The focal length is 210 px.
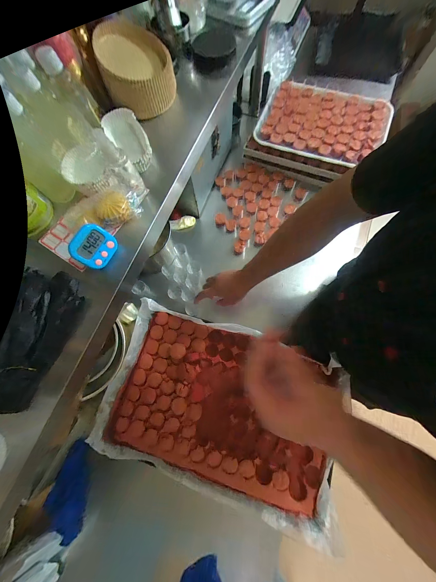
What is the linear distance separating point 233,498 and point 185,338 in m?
0.408

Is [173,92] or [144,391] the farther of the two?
[144,391]

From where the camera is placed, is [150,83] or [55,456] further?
[55,456]

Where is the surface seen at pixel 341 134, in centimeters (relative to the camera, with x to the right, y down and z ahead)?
(40.5, -51.2, 68.0)

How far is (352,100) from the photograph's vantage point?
2.357 ft

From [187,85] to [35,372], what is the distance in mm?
812

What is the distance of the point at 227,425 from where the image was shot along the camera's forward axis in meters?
0.566

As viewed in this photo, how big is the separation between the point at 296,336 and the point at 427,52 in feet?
6.646

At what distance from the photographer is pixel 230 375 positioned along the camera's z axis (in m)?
0.611

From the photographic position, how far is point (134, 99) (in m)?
0.436

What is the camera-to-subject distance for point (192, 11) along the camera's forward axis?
1.899 ft

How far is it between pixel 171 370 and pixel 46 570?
0.530 m

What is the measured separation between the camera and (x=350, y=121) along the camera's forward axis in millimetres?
699

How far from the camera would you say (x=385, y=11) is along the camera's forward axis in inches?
48.93

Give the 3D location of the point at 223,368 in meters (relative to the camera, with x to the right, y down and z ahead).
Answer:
(0.016, 0.231, 0.616)

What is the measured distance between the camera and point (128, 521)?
0.684m

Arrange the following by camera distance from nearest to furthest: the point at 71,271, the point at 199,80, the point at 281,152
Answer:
the point at 71,271 → the point at 199,80 → the point at 281,152

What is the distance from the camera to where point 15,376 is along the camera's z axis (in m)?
0.326

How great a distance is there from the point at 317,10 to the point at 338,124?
3.073 feet

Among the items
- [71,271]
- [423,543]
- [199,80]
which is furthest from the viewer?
[199,80]

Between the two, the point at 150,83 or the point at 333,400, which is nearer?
the point at 333,400

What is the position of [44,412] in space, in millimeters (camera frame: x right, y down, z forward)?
(-350, 245, 418)

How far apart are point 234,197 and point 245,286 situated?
1.347ft
